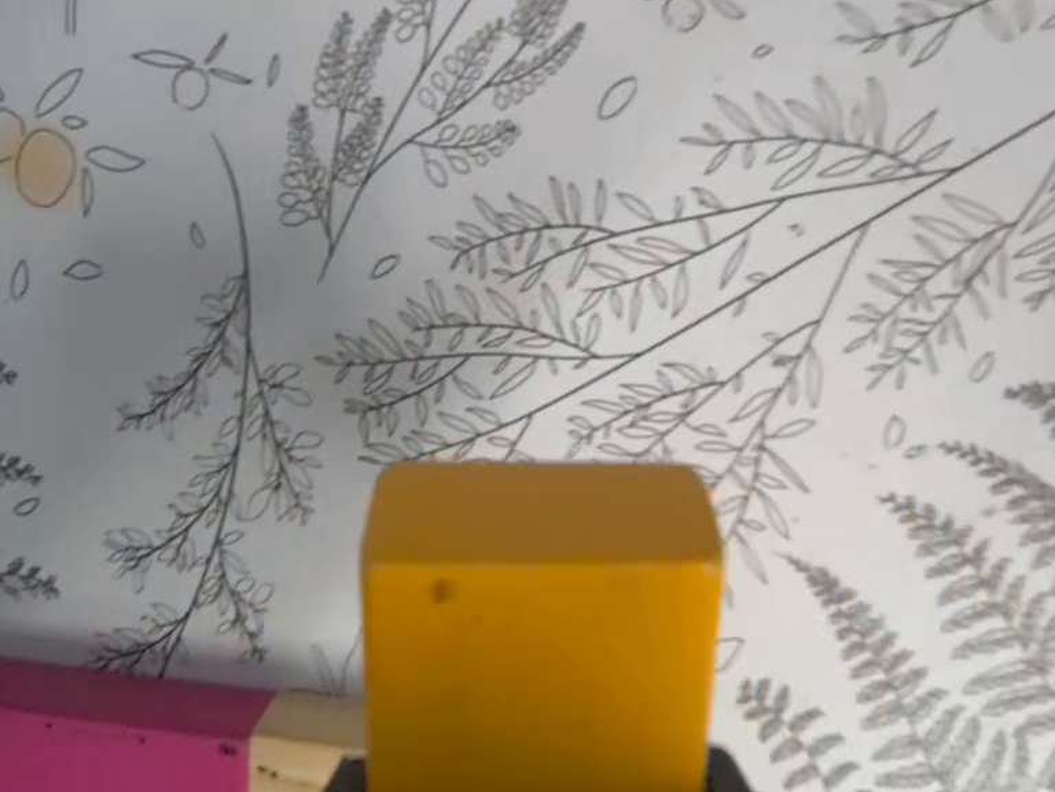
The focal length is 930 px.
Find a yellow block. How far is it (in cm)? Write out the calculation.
Pixel: (547, 574)
Edges: (368, 781), (704, 781)
Apparent span = 704 - 368 = 336 px
True span ≈ 2.9 cm
Depth = focal length × true span / apparent span = 930 × 2.9 / 336 = 8.0 cm
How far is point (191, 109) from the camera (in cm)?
16.0
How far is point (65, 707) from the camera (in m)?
0.160
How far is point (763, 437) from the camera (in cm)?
15.5
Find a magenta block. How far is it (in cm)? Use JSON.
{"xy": [80, 769], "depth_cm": 15.6}
